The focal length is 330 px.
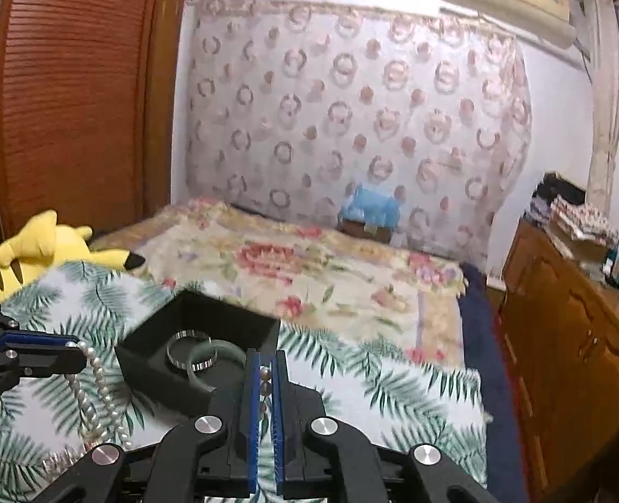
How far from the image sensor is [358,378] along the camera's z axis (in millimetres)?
363

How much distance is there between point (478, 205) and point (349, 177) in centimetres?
86.4

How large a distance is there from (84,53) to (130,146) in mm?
491

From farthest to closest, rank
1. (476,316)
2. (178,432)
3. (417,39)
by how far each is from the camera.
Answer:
(417,39) → (476,316) → (178,432)

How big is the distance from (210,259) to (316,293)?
1.345 ft

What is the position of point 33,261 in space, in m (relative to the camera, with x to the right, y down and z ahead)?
(-0.671, 0.010, 0.598)

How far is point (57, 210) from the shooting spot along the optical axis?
92.1 cm

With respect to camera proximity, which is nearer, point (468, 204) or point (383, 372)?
point (383, 372)

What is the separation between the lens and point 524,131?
5.402 ft

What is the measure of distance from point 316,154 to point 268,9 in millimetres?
1095

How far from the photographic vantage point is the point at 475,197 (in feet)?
6.185

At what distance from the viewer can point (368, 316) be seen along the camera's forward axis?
3.245 ft

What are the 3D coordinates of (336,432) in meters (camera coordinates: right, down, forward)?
(0.008, 0.045, 0.074)

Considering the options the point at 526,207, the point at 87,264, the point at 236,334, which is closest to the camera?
the point at 236,334

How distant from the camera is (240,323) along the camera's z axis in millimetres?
362

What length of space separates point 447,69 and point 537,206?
0.988 metres

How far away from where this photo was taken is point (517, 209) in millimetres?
1855

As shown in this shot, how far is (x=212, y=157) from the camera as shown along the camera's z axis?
7.429ft

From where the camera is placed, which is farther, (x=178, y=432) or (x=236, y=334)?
(x=236, y=334)

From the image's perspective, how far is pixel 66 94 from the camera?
2.662 feet

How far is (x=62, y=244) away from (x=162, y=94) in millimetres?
1712

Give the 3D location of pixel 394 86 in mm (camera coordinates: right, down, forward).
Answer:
(549, -1019, 1814)

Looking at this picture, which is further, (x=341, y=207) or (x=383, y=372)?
(x=341, y=207)
